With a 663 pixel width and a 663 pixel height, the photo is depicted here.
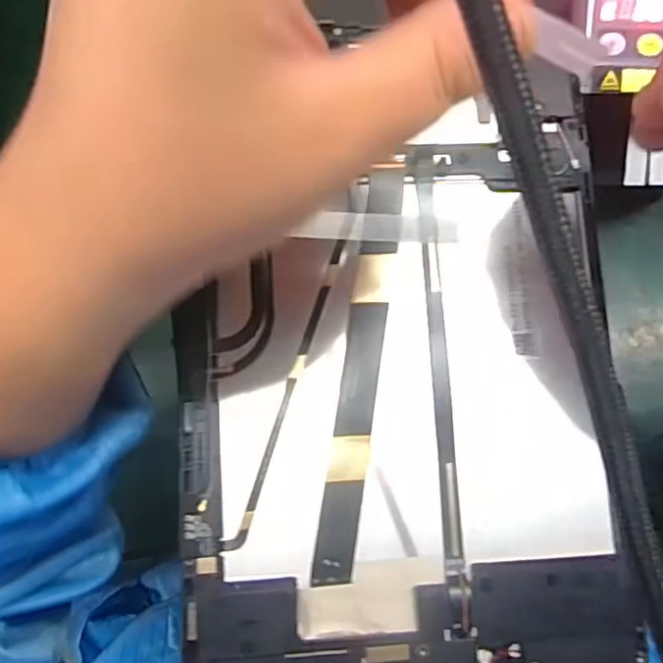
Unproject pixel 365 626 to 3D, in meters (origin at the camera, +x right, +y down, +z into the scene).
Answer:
(0.011, 0.093, 0.184)

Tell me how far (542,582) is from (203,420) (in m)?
0.121

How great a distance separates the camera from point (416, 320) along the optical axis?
20.8 cm

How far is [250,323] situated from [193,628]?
0.322 ft

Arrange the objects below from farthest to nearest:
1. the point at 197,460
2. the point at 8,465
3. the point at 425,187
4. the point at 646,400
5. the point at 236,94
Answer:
the point at 646,400
the point at 425,187
the point at 197,460
the point at 8,465
the point at 236,94

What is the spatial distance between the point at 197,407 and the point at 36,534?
0.060 meters

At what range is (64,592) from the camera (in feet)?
0.698

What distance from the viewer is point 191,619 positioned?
7.19 inches

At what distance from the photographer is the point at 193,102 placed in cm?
10.7

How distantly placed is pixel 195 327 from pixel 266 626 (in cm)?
9.7

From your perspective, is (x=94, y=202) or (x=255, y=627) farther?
(x=255, y=627)

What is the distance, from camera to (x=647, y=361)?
35.9 centimetres

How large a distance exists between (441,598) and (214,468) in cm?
8.3

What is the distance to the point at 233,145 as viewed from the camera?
0.112m

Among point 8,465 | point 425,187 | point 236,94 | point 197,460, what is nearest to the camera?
point 236,94

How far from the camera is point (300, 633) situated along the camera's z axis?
0.182 metres

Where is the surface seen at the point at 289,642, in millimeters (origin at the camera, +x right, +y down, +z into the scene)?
(-13, 96, 181)

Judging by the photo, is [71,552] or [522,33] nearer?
[522,33]

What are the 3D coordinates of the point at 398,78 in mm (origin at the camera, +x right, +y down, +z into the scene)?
(13, -48, 119)

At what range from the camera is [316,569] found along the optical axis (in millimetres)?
188

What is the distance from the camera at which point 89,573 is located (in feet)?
0.745

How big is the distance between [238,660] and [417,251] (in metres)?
0.145

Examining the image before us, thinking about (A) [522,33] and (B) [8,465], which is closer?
(A) [522,33]
